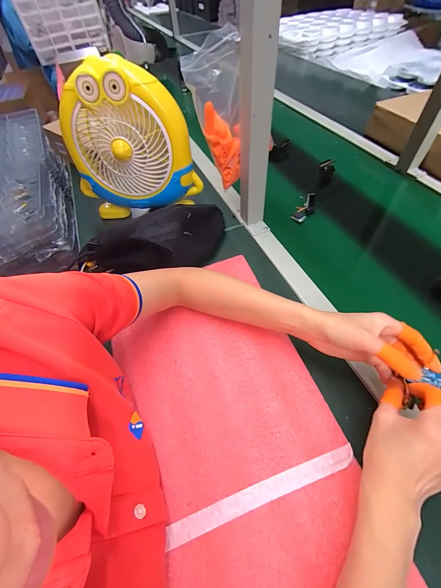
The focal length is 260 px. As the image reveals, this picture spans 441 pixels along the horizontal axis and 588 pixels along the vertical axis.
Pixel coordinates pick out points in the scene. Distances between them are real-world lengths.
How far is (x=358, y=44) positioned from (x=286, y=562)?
2.07 meters

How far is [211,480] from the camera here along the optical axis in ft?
0.97

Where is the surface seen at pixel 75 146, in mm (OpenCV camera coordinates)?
(-278, -283, 491)

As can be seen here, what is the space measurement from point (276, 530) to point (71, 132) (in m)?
0.67

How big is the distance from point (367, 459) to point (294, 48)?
6.079 feet

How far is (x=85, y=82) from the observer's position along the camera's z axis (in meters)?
0.41

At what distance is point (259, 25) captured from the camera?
0.33m

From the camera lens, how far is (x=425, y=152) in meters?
0.60

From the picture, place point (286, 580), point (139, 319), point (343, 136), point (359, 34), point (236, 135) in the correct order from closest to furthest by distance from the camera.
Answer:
point (286, 580) → point (139, 319) → point (236, 135) → point (343, 136) → point (359, 34)

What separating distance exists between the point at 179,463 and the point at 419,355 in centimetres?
30.4

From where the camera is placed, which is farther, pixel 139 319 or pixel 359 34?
pixel 359 34

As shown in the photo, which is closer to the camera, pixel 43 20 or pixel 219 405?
pixel 219 405

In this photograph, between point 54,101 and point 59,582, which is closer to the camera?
point 59,582

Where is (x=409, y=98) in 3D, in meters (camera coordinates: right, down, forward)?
(0.533, -0.552, 0.724)

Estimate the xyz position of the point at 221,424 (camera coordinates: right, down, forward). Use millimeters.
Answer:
(1, 166, 326)

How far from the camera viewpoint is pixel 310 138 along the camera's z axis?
88.4 centimetres

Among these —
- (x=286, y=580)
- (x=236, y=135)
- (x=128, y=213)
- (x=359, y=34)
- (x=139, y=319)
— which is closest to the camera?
(x=286, y=580)

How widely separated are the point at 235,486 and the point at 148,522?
9.8 cm

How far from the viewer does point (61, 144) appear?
78.5 centimetres

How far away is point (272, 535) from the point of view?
0.27m

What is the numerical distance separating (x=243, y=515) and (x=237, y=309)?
0.23 metres

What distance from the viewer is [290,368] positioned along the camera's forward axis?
0.36 m

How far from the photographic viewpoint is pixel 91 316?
261 millimetres
